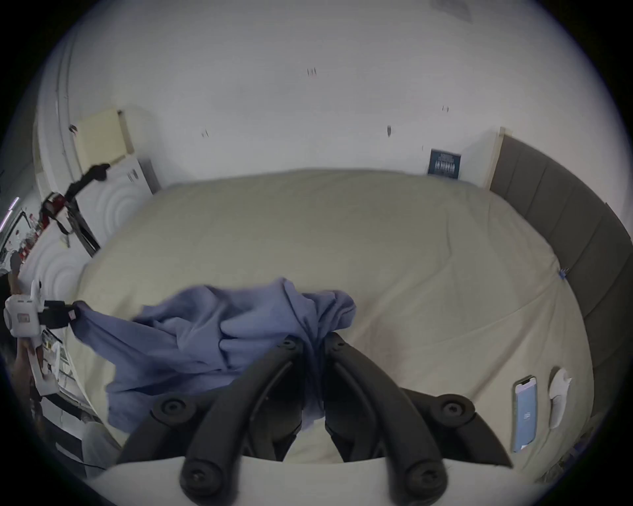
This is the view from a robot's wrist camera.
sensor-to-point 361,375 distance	0.06m
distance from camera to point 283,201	0.58m
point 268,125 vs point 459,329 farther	Point 268,125
